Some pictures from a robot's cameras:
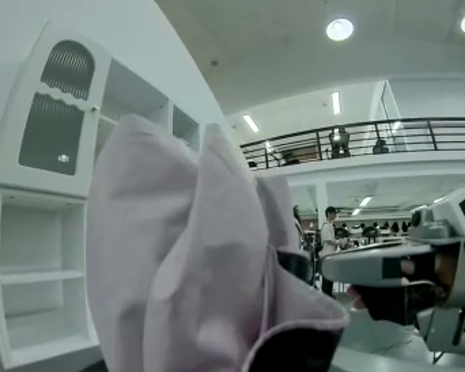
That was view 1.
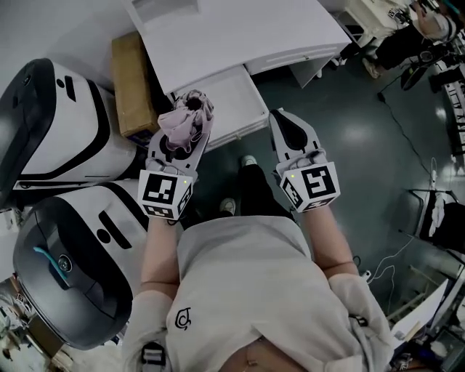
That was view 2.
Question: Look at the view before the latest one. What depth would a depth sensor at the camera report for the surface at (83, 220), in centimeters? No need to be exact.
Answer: approximately 55 cm

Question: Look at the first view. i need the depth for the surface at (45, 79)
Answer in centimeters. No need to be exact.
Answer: approximately 48 cm

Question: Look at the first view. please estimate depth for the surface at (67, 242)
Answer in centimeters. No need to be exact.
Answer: approximately 59 cm

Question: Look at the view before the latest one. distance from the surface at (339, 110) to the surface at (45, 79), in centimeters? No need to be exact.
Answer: approximately 658 cm

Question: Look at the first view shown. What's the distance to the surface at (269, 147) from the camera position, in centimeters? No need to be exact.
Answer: approximately 466 cm

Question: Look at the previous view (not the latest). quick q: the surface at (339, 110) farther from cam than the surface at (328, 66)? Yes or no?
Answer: yes

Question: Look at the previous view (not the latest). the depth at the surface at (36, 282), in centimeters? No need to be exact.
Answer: approximately 49 cm

